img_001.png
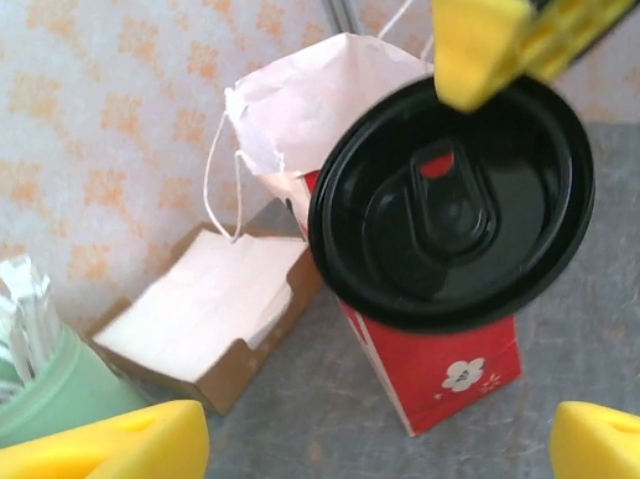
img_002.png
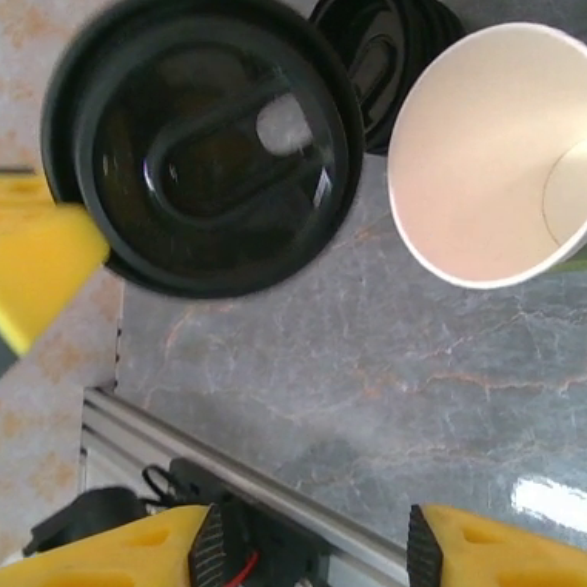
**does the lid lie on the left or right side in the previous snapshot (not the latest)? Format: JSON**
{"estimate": "right"}

